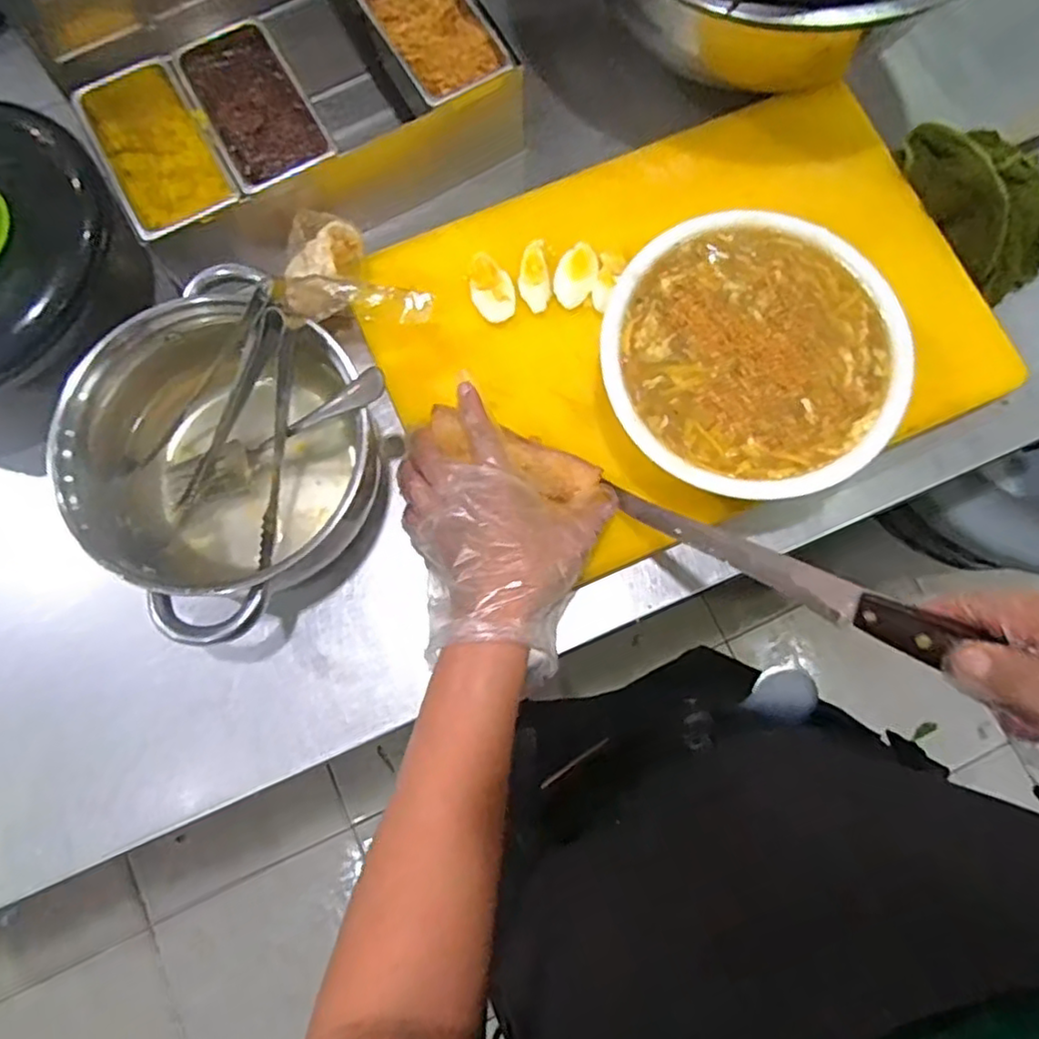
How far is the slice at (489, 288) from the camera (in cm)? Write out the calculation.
Endpoints: (483, 252), (498, 324)
Actual size ~ 5.7 cm
Apparent size = sqrt((498 - 483)**2 + (324 - 252)**2) = 74 px
Focal length ~ 670 px
Depth = focal length * actual size / apparent size = 670 * 5.7 / 74 = 51.6 cm
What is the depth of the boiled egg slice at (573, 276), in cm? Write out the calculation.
Endpoints: (589, 245), (562, 307)
Actual size ~ 5.3 cm
Apparent size = sqrt((589 - 562)**2 + (307 - 245)**2) = 68 px
Depth = focal length * actual size / apparent size = 670 * 5.3 / 68 = 52.2 cm
